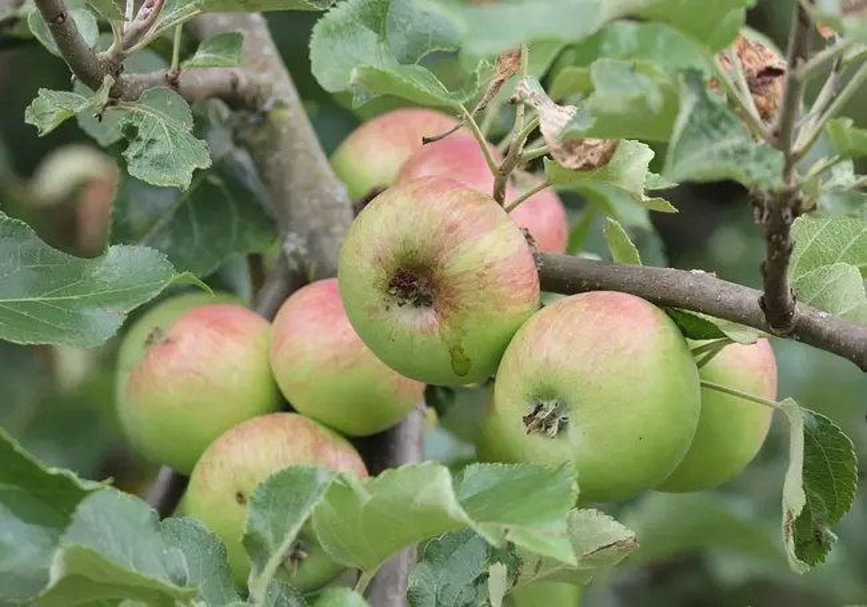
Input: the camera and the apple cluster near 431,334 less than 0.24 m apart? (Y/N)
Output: N.
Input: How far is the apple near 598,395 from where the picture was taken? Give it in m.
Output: I'd say 0.575 m.
